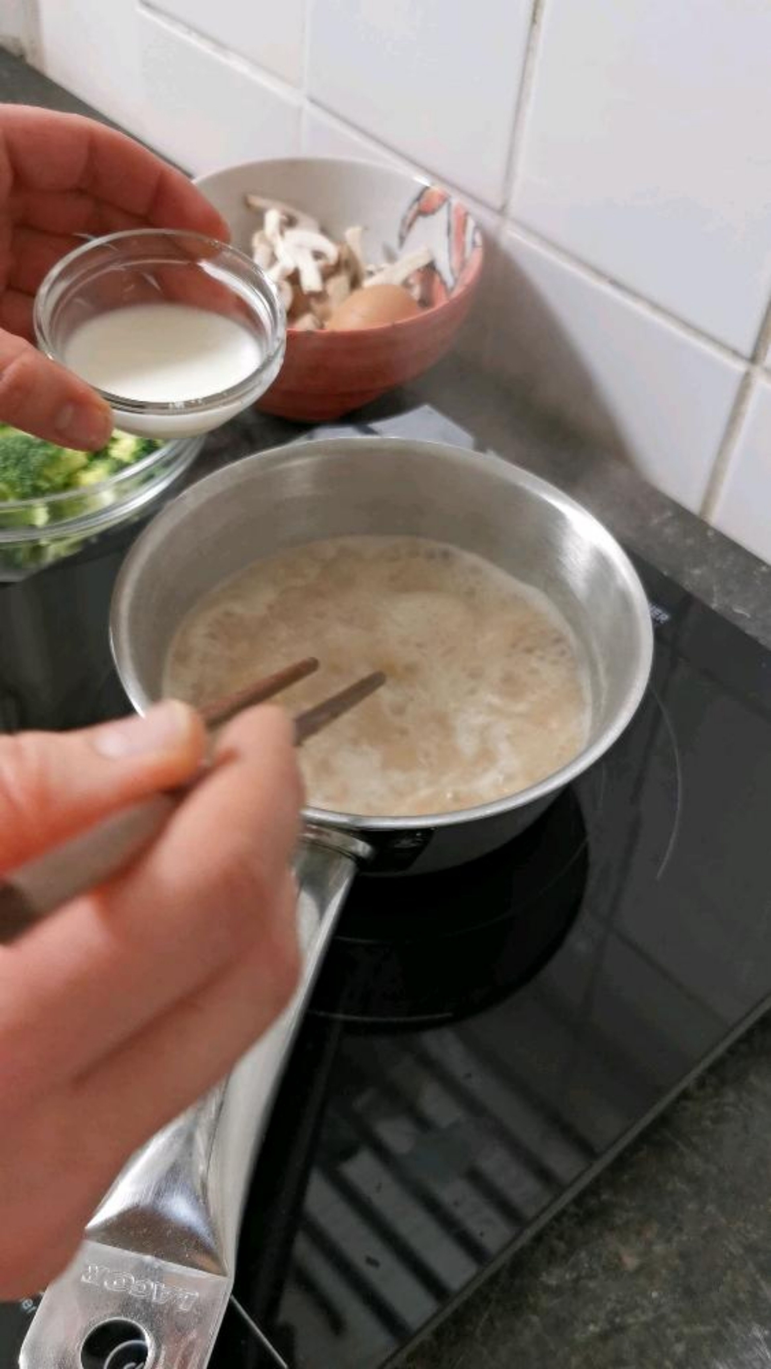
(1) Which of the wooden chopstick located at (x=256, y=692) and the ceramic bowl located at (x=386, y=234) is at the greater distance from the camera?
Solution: the ceramic bowl
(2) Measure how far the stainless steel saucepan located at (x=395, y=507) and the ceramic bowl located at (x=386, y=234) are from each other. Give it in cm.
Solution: 15.7cm
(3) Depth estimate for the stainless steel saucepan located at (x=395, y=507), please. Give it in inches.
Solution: 27.5in
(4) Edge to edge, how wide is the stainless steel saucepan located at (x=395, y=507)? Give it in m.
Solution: 0.188m
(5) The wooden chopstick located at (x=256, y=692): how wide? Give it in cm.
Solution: 0.6cm
